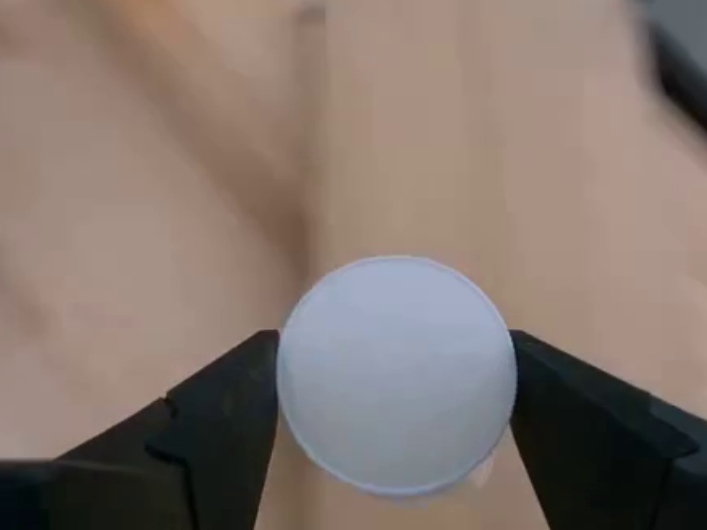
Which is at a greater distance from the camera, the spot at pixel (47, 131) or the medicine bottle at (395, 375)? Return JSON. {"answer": "spot at pixel (47, 131)"}
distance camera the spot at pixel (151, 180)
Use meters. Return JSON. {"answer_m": 0.290}
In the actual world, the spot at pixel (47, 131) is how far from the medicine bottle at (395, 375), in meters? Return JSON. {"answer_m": 0.278}
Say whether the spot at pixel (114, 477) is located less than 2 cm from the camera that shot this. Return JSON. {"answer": false}
